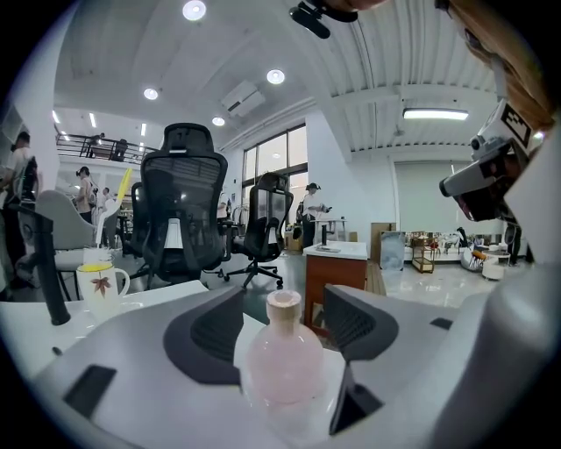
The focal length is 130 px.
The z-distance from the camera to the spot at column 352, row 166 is 3.03 m.
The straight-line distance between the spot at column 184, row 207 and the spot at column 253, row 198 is 0.57 m.
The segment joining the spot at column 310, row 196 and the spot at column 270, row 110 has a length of 3.86 m.
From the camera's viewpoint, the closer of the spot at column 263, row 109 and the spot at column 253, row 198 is the spot at column 253, row 198.
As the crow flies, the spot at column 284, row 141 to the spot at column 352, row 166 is 2.63 m.
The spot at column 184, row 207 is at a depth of 0.60 m.
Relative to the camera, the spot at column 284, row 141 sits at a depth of 4.34 m.
